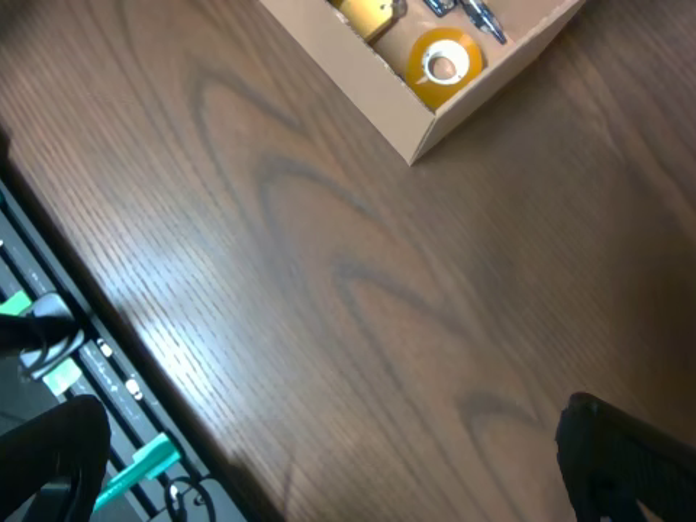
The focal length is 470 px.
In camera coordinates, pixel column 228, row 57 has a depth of 15 inches.
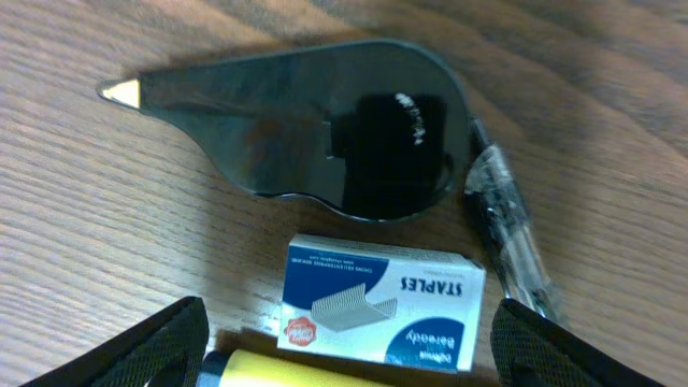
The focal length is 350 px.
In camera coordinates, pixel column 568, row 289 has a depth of 4 inches.
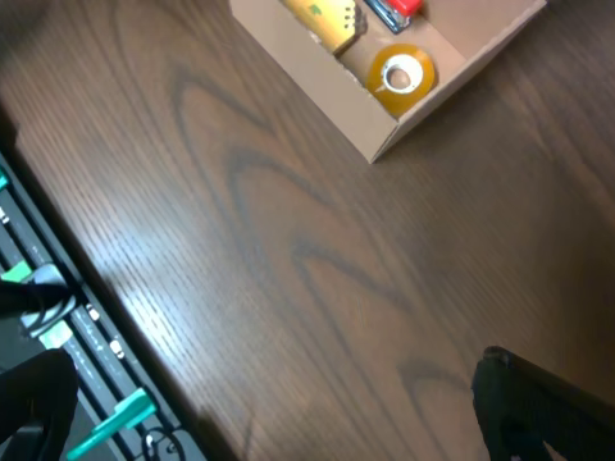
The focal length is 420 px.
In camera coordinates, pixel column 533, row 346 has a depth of 14 inches.
